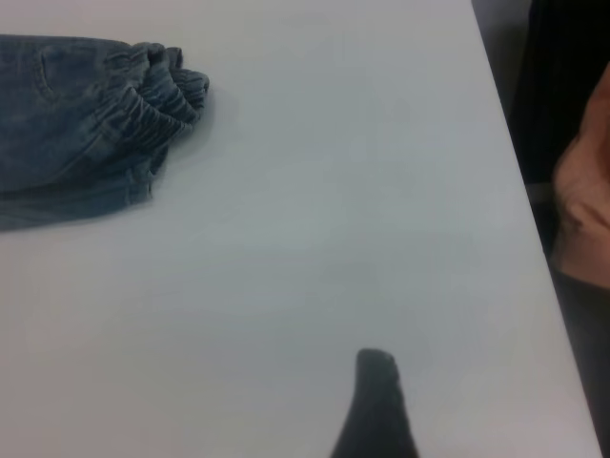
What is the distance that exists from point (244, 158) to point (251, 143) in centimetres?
1.9

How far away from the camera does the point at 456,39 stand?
0.617 m

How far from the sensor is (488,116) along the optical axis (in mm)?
550

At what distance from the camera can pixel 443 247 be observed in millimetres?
471

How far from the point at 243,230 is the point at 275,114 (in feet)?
0.458

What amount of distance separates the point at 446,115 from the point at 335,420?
1.008 ft

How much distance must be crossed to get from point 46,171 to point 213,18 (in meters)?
0.277

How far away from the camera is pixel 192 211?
0.507 meters

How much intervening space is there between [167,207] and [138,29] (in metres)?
0.263

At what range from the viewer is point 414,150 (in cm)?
53.1

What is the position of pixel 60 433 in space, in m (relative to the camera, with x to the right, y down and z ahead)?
(-0.167, 0.139, 0.408)

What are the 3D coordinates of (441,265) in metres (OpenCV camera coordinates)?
(0.113, 0.025, 0.462)

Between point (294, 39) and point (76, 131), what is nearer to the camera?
point (76, 131)

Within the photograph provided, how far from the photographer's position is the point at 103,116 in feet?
1.596

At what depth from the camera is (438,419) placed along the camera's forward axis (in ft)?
1.305

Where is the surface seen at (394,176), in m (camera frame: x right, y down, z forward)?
(0.084, -0.052, 0.516)

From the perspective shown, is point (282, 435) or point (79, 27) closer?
point (282, 435)

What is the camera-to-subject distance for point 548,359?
41.6 cm

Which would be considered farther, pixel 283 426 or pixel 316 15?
pixel 316 15

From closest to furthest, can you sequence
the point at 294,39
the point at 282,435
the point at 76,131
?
the point at 282,435, the point at 76,131, the point at 294,39

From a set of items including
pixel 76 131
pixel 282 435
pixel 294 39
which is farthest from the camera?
pixel 294 39

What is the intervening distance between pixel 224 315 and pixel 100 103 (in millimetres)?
214

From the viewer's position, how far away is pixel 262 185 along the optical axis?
51.8 cm
